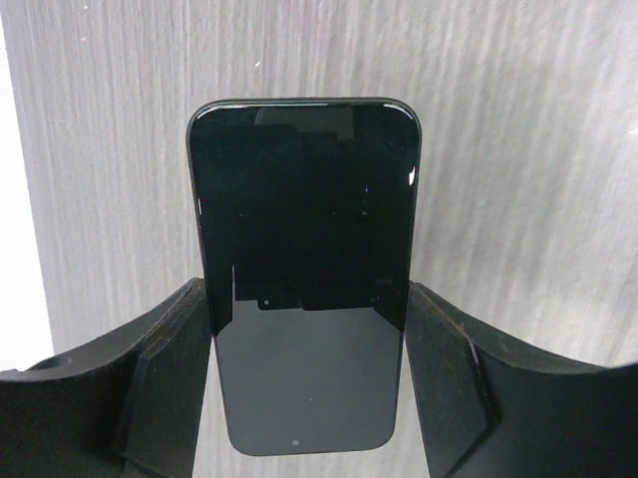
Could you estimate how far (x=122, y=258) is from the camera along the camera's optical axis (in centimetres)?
33.1

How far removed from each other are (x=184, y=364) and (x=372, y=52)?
0.545 feet

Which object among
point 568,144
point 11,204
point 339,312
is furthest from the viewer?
point 11,204

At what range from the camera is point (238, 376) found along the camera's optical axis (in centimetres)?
14.4

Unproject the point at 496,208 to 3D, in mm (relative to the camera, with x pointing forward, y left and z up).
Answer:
(185, -84, 15)

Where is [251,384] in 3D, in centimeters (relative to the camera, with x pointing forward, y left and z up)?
(14.6, 2.5, -5.4)

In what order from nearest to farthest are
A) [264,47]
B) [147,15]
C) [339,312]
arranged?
[339,312] → [264,47] → [147,15]

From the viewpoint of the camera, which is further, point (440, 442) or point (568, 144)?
point (568, 144)

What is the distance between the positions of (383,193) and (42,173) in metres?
0.360

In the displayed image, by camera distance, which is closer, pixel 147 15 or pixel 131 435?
pixel 131 435

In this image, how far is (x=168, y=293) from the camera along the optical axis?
314 mm

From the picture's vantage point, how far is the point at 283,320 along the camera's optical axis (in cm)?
13.7

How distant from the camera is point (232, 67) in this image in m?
0.231

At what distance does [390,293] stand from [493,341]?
0.051 metres

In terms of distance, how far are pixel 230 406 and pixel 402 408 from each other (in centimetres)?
13.0

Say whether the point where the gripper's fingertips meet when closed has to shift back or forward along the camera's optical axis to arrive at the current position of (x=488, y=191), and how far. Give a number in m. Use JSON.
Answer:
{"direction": "forward", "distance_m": 0.035}

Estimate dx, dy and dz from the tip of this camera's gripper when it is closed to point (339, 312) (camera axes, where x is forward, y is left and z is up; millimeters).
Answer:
(-12, -10, -7)

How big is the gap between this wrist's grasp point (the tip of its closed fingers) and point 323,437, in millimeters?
64

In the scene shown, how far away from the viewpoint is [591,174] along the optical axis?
164 mm

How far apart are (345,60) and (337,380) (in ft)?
0.508

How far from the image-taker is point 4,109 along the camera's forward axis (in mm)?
353

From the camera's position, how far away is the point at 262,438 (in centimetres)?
15.7

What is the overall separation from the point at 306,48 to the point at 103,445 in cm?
19.9

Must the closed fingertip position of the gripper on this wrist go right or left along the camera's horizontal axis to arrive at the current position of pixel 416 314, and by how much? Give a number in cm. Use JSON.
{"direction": "right", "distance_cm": 3.5}

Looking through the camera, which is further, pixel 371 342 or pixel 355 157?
pixel 371 342

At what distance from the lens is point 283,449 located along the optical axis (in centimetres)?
16.1

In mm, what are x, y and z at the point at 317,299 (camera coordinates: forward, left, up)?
(135, 1, -20)
